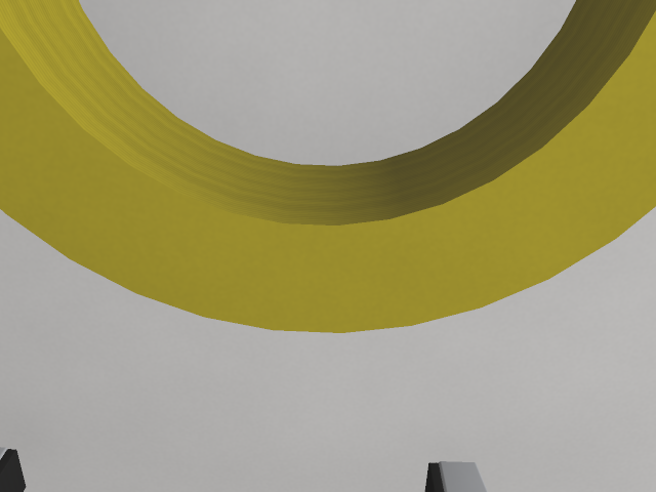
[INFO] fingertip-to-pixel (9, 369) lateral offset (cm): 4.1 left
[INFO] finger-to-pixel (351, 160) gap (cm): 6.3
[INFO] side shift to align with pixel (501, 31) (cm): 4.4 right
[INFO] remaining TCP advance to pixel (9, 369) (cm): 0.9
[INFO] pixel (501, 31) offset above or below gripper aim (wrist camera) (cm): 7.8 up
